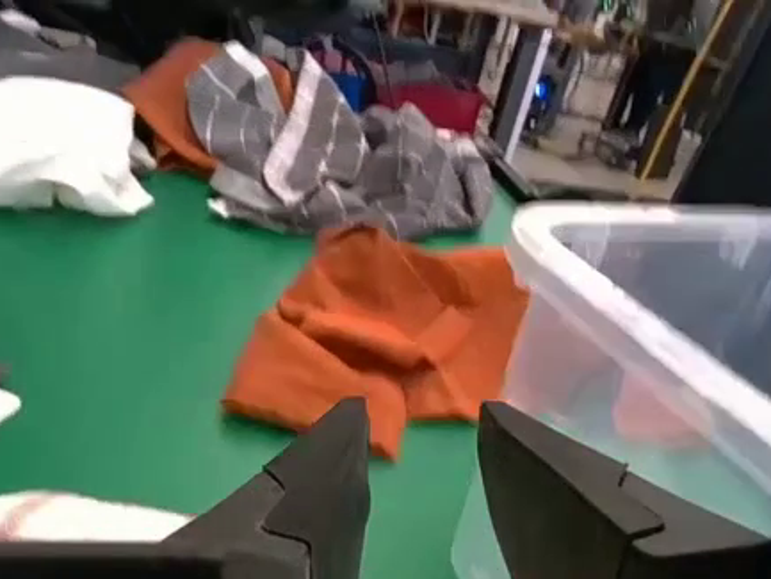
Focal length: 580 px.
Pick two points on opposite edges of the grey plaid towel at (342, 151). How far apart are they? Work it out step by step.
Actual size ≈ 29.8 cm
Opposite edges: (192, 126), (491, 177)
Size in the image = √((491 - 192)² + (177 - 126)²) = 303 px
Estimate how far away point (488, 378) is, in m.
0.366
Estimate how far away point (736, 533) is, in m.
0.060
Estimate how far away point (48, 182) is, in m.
0.409
